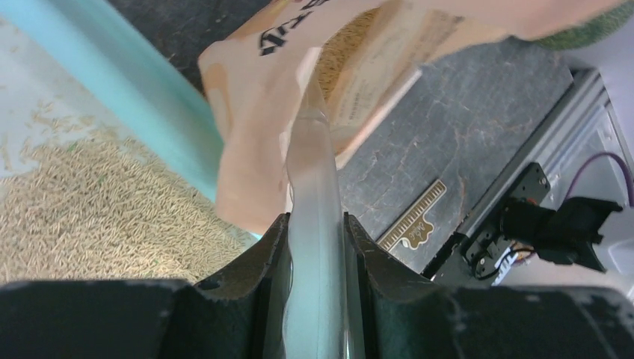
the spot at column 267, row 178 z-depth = 143 mm
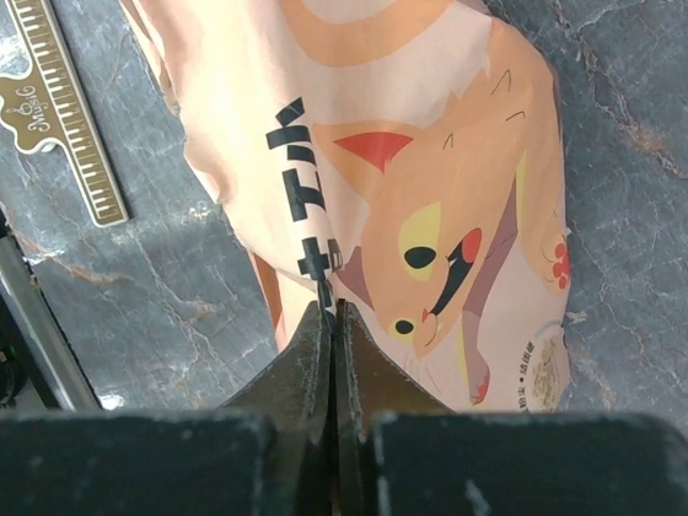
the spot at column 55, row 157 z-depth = 318 mm
